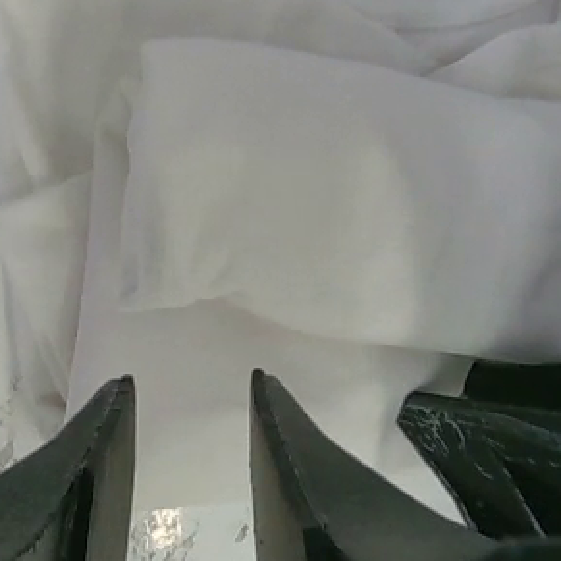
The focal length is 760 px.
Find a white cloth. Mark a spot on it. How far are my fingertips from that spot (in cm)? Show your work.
Where the fingertips would meet: pixel (189, 396), depth ~ 14.9 cm
White cloth: pixel (365, 203), depth ~ 19.6 cm
Forward = object depth - fingertip depth = 19.6 - 14.9 = 4.7 cm
Right of the fingertips ~ 4.5 cm
Down from the fingertips ~ -4.4 cm
Straight-line distance = sqrt(forward**2 + right**2 + down**2) = sqrt(4.7**2 + 4.5**2 + (-4.4)**2) = 7.9 cm
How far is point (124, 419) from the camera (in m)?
0.127
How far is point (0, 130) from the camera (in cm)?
21.9
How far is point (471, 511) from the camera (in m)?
0.213
